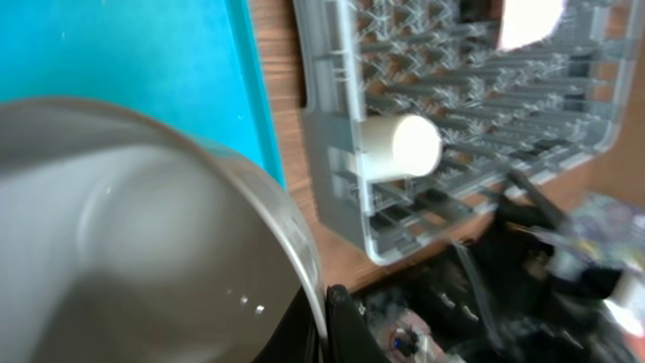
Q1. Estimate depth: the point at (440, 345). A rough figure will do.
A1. 44 cm

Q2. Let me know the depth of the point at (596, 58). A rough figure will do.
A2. 50 cm

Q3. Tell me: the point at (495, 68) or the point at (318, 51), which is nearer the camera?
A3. The point at (318, 51)

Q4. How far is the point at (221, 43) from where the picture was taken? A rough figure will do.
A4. 31 cm

